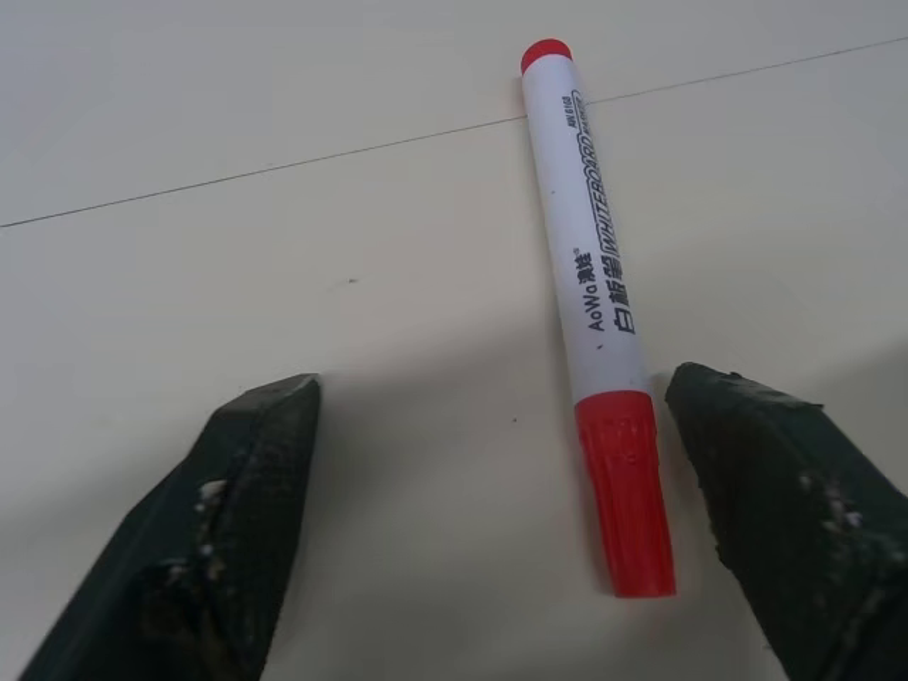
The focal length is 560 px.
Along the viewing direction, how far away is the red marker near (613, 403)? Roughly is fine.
4 inches

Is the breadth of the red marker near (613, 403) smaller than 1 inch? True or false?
true

